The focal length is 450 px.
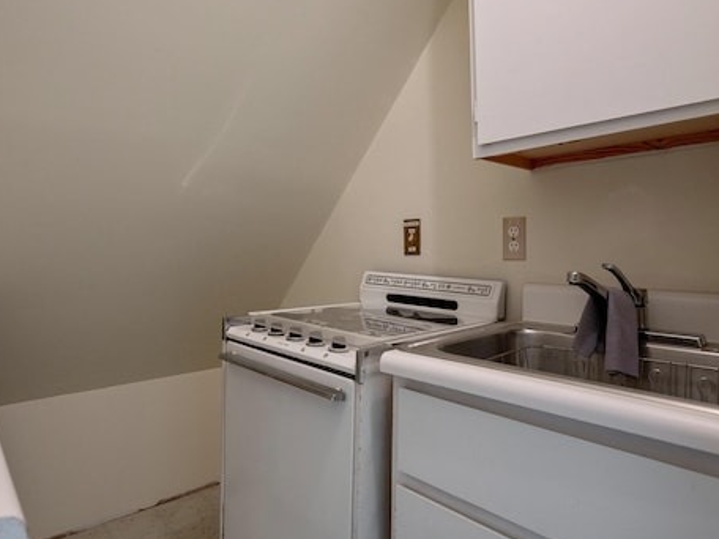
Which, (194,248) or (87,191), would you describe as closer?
(87,191)

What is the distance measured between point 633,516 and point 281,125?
141cm

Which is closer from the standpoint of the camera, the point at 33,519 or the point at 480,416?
the point at 480,416

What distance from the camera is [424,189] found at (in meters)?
1.80

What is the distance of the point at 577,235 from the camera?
1.45 metres

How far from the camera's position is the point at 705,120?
105 cm

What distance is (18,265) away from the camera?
1390 millimetres

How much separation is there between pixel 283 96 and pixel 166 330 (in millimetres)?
1181

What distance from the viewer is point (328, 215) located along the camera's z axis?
2168 millimetres

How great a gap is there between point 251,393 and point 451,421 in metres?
0.65

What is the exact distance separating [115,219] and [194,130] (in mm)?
424

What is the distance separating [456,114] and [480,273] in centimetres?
58

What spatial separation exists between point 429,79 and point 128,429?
80.6 inches

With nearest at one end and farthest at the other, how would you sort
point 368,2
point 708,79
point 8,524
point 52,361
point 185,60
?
point 8,524
point 708,79
point 185,60
point 368,2
point 52,361

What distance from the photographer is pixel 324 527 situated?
118cm

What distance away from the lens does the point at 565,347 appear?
53.1 inches

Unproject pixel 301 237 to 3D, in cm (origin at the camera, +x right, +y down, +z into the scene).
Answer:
(-29, -16, 218)

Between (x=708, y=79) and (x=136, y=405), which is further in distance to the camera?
(x=136, y=405)

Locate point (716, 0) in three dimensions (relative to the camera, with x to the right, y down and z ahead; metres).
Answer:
(0.67, -0.51, 0.91)

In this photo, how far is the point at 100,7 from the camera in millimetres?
1018

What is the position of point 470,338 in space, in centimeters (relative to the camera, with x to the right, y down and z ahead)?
(29, 18, 129)

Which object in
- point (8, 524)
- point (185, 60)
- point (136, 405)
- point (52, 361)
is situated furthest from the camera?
point (136, 405)

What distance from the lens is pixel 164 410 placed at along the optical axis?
87.0 inches
